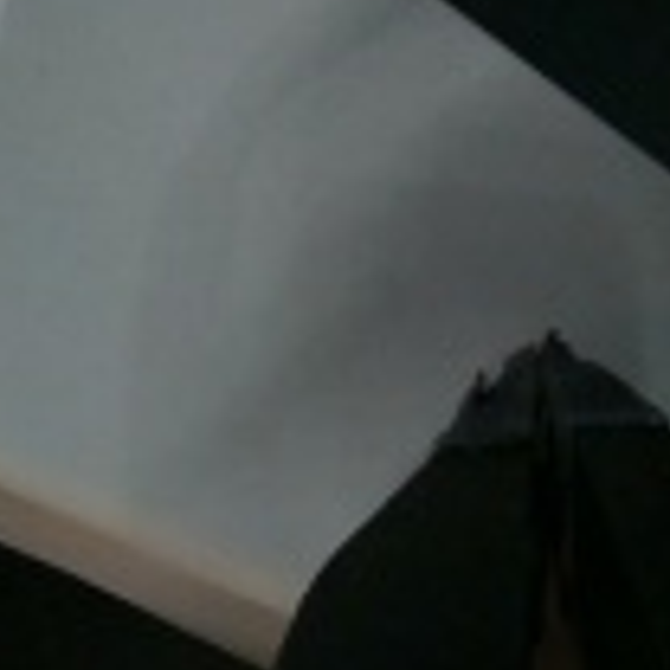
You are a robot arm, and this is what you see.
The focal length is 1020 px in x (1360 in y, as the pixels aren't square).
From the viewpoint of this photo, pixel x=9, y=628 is 12.0in away.
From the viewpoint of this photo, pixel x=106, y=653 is 11.3in away.
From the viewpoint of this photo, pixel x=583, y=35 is 10.2in away.
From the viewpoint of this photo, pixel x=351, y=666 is 3.1in away.
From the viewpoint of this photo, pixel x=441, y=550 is 3.6in away.
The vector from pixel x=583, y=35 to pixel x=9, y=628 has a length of 8.0in.
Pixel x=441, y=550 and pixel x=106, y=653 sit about 8.3in from each other.
